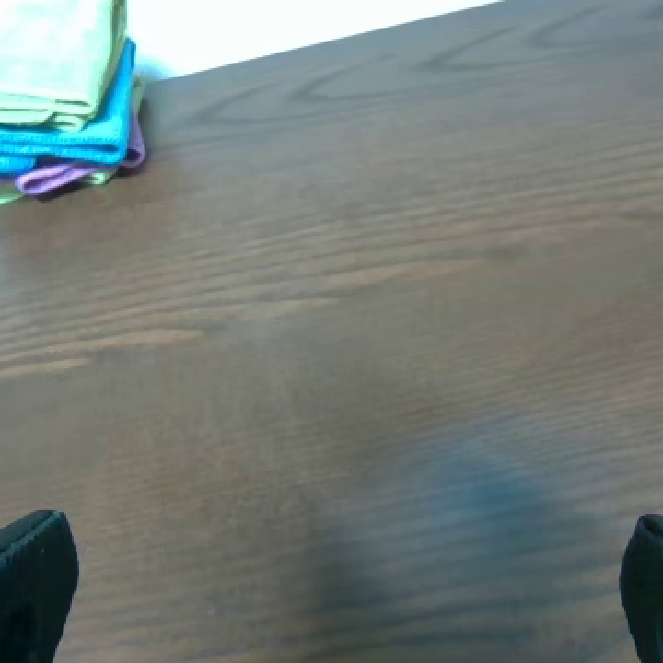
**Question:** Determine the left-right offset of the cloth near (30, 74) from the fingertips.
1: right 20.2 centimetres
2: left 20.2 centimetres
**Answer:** 2

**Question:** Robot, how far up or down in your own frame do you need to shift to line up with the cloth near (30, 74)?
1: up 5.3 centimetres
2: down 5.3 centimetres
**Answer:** 1

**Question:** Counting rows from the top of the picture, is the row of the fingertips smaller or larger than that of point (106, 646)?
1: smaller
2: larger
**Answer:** 1

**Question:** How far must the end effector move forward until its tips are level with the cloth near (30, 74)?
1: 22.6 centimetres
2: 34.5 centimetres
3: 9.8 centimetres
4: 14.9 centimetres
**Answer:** 2

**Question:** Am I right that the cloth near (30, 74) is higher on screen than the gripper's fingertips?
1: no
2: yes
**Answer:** 2

